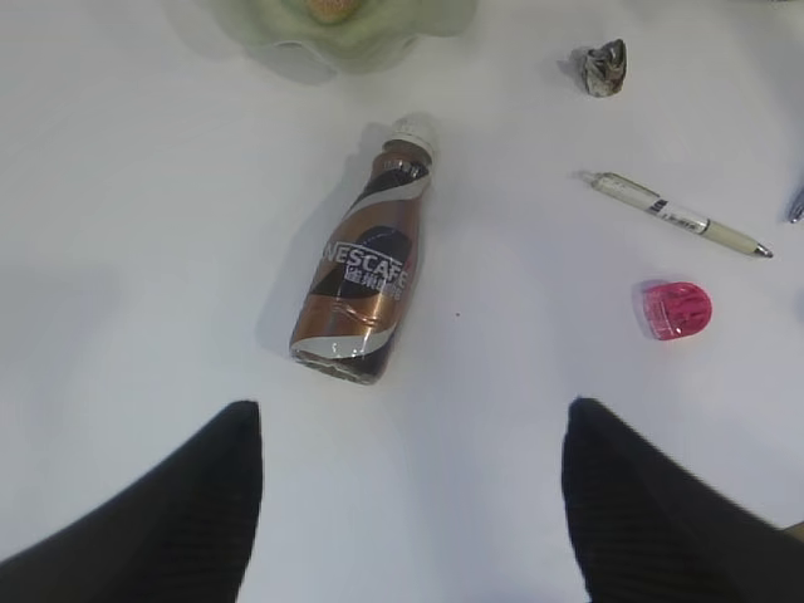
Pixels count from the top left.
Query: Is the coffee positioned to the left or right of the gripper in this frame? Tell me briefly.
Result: With the gripper as reference, the coffee sits to the left.
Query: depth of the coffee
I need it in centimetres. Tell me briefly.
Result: The coffee has a depth from the camera of 34.7 centimetres.
